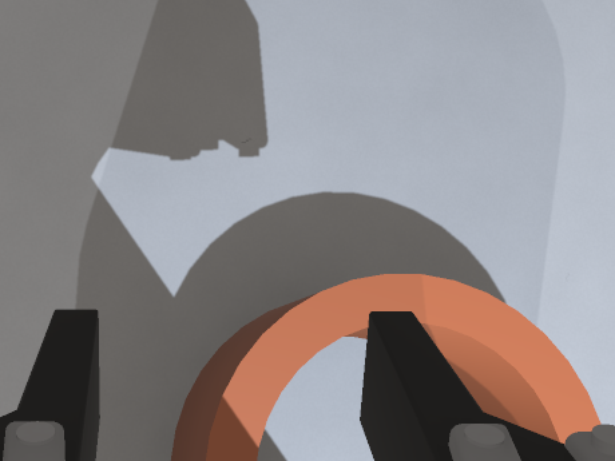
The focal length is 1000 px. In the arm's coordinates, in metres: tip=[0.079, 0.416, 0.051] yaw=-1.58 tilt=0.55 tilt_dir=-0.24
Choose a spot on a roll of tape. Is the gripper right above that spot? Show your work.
Roll of tape: pixel (284, 341)
Spot straight below the gripper: (139, 384)
Gap right in the picture ~ 0.028 m
Gap up in the picture ~ 0.009 m
Picture right, in the arm's axes = (cos(yaw), sin(yaw)) = (cos(-1.58), sin(-1.58)) = (-0.009, -1.000)
Picture up, in the arm's axes = (-sin(yaw), cos(yaw)) = (1.000, -0.009)
Move = gap right * picture right + gap up * picture up = 0.028 * (-0.009, -1.000) + 0.009 * (1.000, -0.009) = (0.009, -0.028) m
Target = tip + move = (0.079, 0.416) + (0.009, -0.028) = (0.088, 0.388) m
Length of the move = sqrt(0.009**2 + (-0.028)**2) = 0.029 m
Lined up (within 0.02 m)? 0.029 >= 0.02, so no
